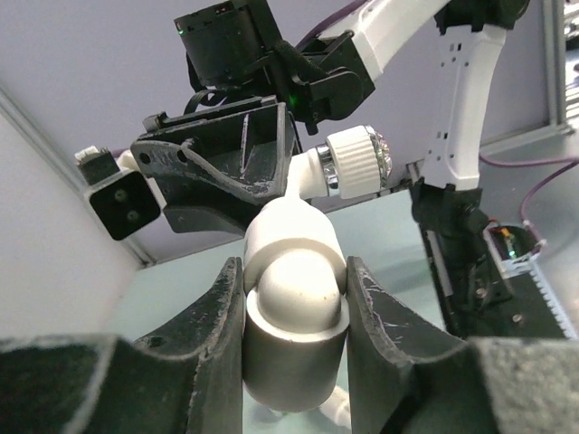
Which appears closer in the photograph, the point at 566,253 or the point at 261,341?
the point at 261,341

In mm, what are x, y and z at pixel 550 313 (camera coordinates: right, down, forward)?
(323, 119, 460)

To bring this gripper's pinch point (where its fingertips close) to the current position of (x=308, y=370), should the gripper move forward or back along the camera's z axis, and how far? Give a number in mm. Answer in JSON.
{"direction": "back", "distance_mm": 35}

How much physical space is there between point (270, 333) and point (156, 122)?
0.612ft

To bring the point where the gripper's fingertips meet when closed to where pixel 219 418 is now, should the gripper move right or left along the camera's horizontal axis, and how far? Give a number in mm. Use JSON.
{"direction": "left", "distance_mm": 19}

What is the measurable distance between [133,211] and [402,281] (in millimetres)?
450

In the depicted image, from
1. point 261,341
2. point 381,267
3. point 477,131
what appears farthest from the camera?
point 381,267

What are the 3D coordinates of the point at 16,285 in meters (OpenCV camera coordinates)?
(-0.516, 0.130, 0.760)

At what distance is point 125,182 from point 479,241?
1.508 feet

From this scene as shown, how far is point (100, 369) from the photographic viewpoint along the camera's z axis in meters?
0.04

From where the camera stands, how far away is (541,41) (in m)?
0.67

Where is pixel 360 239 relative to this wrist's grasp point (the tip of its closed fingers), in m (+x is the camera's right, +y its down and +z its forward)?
(0.129, 0.024, 0.581)

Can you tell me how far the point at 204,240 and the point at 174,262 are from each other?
97 mm

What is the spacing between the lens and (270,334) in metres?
0.11

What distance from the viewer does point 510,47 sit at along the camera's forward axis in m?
0.68

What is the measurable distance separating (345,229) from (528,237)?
32.6cm

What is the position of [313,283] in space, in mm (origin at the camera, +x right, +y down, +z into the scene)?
(7, 20, 116)

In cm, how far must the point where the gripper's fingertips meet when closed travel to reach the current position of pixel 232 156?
9.9

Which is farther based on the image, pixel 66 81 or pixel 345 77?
pixel 66 81

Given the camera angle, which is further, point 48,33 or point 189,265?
point 189,265

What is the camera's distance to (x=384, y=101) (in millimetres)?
770

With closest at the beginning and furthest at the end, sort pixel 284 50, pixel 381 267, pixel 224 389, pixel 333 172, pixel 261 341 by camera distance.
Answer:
pixel 224 389 < pixel 261 341 < pixel 333 172 < pixel 284 50 < pixel 381 267

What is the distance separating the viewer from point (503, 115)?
75.5 cm

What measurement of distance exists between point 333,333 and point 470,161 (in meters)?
0.43

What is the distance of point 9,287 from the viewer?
2.451 ft

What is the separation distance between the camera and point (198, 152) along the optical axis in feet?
0.78

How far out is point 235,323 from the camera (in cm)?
9.4
